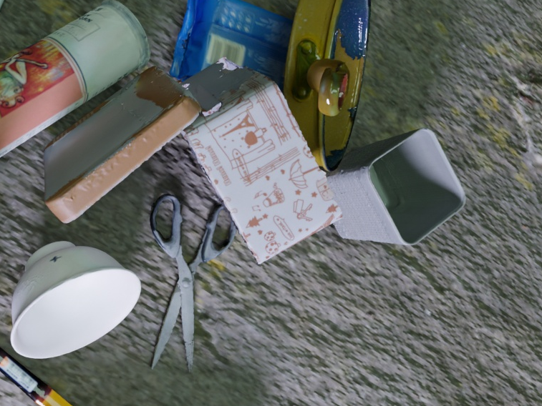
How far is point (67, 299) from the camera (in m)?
0.540
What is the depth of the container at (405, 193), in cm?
67.2
